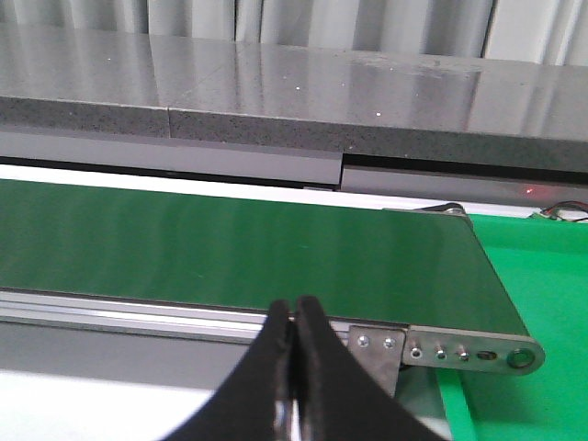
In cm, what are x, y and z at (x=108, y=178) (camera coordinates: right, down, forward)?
(-23.8, -4.1, 59.5)

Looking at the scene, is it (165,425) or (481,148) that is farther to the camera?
(481,148)

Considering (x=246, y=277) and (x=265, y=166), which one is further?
(x=265, y=166)

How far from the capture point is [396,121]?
56.5cm

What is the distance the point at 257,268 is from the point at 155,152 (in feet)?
1.099

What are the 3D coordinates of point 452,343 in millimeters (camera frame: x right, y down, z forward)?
(97, 80, 274)

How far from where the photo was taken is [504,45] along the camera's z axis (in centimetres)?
105.0

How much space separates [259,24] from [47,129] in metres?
0.629

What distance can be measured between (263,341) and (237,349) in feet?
0.904

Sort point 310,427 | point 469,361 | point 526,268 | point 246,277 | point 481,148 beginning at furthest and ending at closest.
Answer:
point 481,148
point 526,268
point 246,277
point 469,361
point 310,427

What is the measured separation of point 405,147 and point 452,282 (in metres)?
0.270

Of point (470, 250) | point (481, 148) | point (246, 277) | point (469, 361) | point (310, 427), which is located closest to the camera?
point (310, 427)

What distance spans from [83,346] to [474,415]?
0.931 ft

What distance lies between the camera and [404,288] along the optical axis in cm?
30.9

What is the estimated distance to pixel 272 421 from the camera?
0.213ft

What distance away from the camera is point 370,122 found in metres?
0.558

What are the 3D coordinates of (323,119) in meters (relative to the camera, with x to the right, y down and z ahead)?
(0.040, -0.110, 0.555)

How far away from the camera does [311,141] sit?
56.1 centimetres

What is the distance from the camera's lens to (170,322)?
28.8 cm

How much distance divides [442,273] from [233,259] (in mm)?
151

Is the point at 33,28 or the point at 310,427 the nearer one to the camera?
the point at 310,427

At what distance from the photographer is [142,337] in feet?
1.170

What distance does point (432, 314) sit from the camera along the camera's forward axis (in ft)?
0.942
